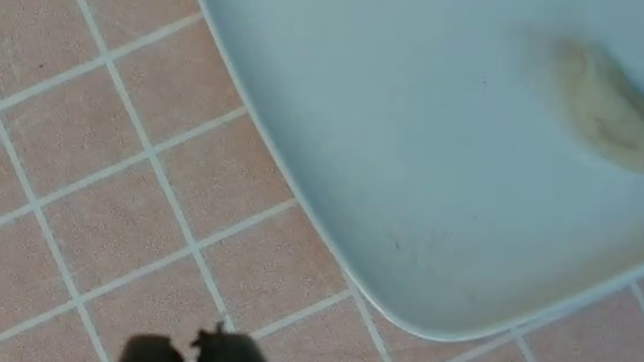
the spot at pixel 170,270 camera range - 38.6 centimetres
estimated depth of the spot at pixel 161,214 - 38.6 centimetres
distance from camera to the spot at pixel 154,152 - 38.7 centimetres
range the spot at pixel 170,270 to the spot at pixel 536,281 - 13.4 centimetres
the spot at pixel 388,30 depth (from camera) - 39.9 centimetres
